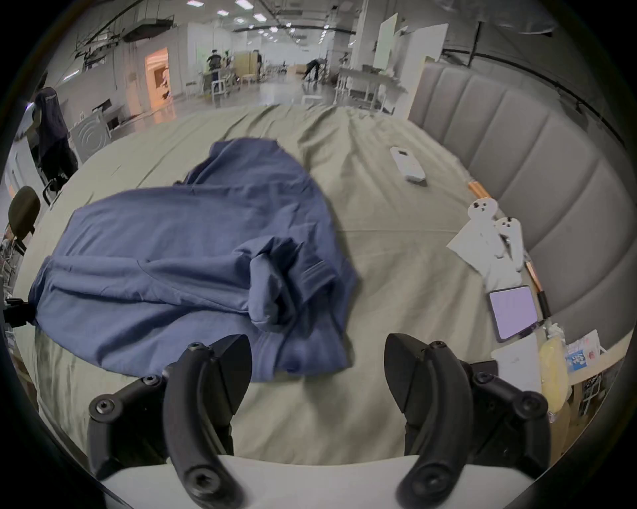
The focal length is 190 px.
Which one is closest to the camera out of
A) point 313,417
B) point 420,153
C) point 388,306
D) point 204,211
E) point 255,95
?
point 313,417

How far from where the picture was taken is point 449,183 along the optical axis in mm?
360

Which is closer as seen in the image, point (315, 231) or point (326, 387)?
point (326, 387)

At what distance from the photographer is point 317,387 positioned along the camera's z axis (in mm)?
133

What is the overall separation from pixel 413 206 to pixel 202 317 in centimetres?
32.9

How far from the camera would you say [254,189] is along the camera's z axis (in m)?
0.245

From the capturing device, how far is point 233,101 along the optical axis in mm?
2634

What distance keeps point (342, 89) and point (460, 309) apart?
5.350 m

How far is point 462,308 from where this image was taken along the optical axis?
0.184m

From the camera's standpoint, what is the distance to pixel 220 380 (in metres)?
0.065

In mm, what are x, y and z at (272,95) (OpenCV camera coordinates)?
(-969, -3305, 2921)

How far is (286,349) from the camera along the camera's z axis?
0.145 meters

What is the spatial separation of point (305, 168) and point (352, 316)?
25.2 cm

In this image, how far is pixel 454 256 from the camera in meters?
0.230

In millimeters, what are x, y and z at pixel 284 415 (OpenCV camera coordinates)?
(-28, 132, 116)

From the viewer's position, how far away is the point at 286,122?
17.86 inches

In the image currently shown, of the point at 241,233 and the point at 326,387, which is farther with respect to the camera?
the point at 241,233

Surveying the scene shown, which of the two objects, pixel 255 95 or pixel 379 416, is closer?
pixel 379 416

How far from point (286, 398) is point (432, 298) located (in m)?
0.185

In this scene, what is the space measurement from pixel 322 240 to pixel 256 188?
12.5 centimetres

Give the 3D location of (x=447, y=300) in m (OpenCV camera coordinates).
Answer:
(0.156, 0.055, 0.190)

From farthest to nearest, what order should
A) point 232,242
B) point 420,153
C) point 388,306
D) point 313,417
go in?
1. point 420,153
2. point 232,242
3. point 388,306
4. point 313,417

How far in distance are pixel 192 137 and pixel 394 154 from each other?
0.541 meters
